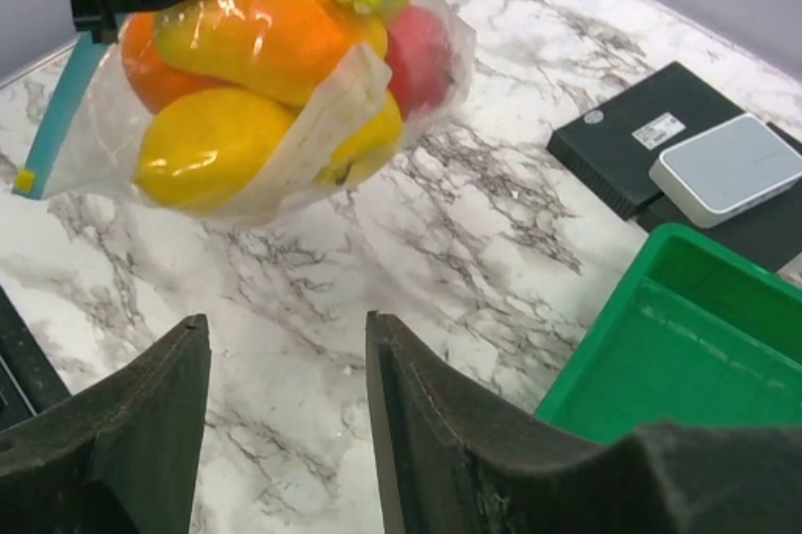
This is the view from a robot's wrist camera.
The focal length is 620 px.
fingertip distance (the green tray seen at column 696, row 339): 443 mm
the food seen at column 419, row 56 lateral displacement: 63 mm right
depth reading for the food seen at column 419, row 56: 325 mm
